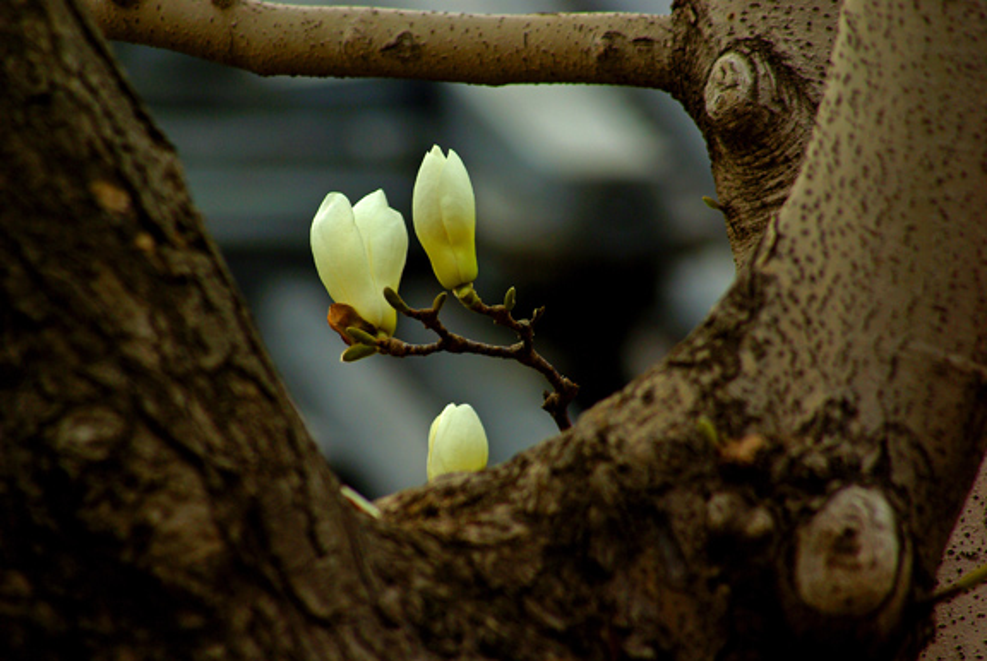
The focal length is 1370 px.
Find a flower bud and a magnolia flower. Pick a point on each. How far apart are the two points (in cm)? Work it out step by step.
Flower bud: pixel (446, 218), depth ≈ 73.6 cm
Magnolia flower: pixel (360, 261), depth ≈ 73.2 cm
Gap across the image ≈ 5.1 cm
Depth gap = 73.6 − 73.2 = 0.4 cm
Total distance = √(gap across the image² + depth gap²) = √(5.1² + 0.4²) = 5.1 cm
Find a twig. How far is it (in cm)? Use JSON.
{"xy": [482, 348], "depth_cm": 74.6}
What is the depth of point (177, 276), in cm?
47.7
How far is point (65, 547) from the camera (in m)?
0.459
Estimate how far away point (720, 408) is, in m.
0.516
